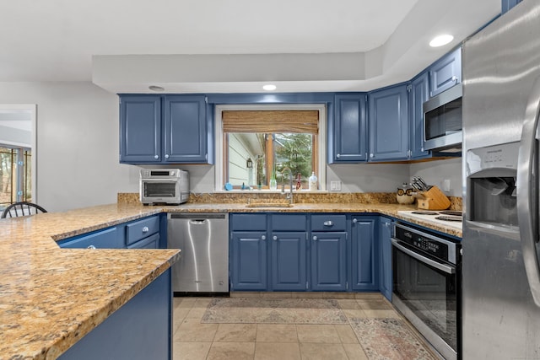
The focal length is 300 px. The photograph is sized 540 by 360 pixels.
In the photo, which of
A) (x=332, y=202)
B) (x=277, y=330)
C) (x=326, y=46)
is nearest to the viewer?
(x=277, y=330)

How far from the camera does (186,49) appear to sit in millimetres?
2787

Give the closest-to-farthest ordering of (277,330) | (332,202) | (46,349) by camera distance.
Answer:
1. (46,349)
2. (277,330)
3. (332,202)

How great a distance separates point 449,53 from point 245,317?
263 cm

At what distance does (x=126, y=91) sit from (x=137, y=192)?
118cm

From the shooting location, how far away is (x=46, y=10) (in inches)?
86.5

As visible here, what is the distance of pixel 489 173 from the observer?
1.10m

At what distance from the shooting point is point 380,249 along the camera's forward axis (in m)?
2.79

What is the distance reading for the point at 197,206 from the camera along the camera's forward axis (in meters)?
3.02

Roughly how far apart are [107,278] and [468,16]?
7.59 ft

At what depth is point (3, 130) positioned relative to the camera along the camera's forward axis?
20.7 ft

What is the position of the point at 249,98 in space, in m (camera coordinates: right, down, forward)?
(-0.22, -0.89, 3.21)

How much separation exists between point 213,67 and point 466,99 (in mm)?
2282

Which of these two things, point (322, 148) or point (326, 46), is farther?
point (322, 148)

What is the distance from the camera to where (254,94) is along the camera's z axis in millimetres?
3211

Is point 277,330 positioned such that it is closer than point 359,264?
Yes

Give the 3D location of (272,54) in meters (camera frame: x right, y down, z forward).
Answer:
(0.02, -1.22, 2.87)

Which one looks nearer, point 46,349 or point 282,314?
point 46,349

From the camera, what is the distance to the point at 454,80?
2121 millimetres

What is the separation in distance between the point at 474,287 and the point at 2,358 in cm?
144

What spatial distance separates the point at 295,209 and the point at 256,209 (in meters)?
0.37

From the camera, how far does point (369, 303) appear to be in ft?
9.04

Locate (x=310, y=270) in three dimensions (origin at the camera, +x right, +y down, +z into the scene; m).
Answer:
(0.39, 0.87, 2.85)
